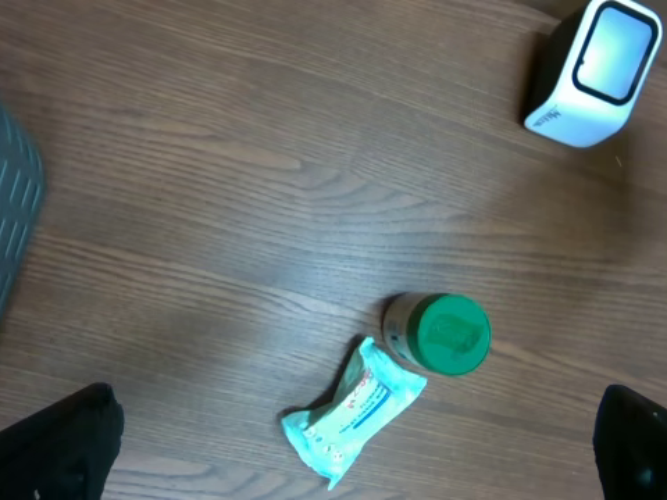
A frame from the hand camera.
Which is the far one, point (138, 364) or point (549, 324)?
Probably point (549, 324).
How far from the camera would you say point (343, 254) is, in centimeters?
About 43.3 cm from the camera.
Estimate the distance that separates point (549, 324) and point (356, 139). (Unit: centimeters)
That's roughly 28.3 cm.
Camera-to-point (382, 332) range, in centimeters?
About 43.5 cm from the camera.
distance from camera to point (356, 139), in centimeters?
Depth: 44.6 cm.
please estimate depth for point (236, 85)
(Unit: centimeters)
42.3 cm, roughly.
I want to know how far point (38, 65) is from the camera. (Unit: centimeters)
38.6 cm from the camera.
